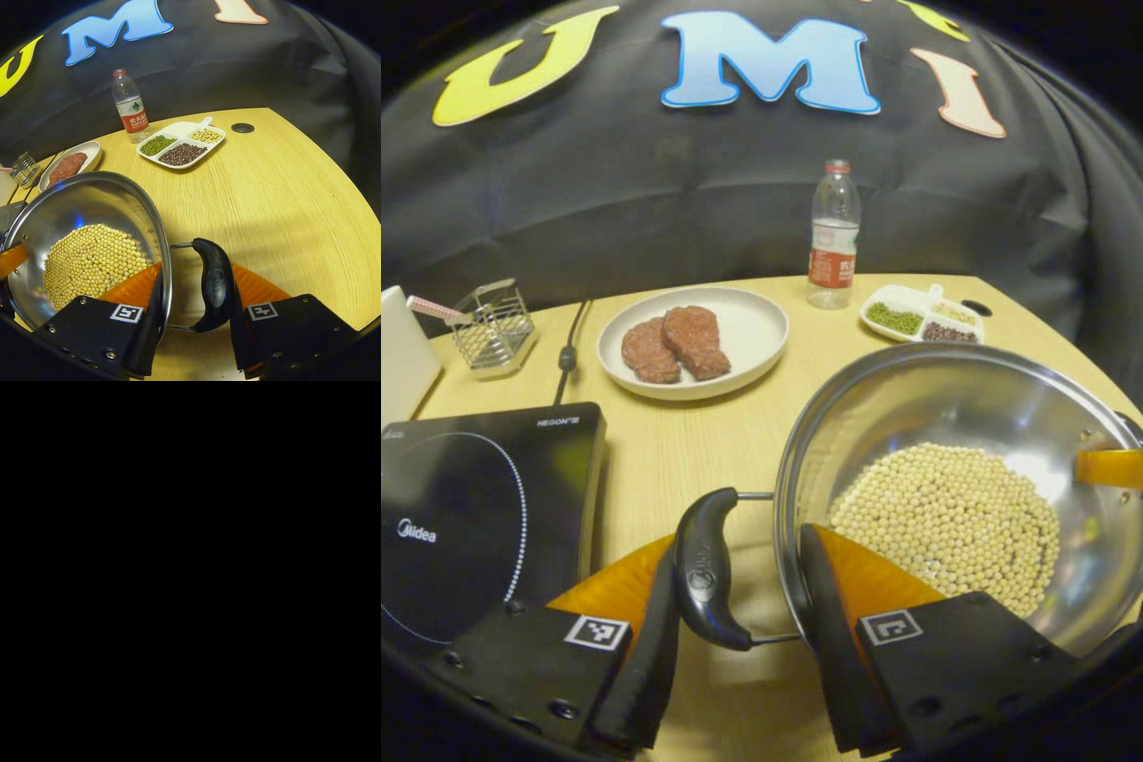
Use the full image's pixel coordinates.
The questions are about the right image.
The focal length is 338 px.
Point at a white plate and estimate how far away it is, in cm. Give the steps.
Location: (749, 317)
Edge pixels: (597, 343), (788, 343)
Size in pixels = 788 - 597 = 191 px
Physical size: about 21.9 cm
Distance from the camera = focal length * physical size / size in pixels = 338 * 21.9 / 191 = 38.8 cm
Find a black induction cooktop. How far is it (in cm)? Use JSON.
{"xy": [474, 519], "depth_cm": 15.4}
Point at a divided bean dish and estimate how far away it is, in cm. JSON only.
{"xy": [924, 316], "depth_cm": 40.2}
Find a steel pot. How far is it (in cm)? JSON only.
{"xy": [961, 403], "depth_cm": 22.7}
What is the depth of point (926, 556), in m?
0.164
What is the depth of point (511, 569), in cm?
13.1
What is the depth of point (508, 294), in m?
0.376
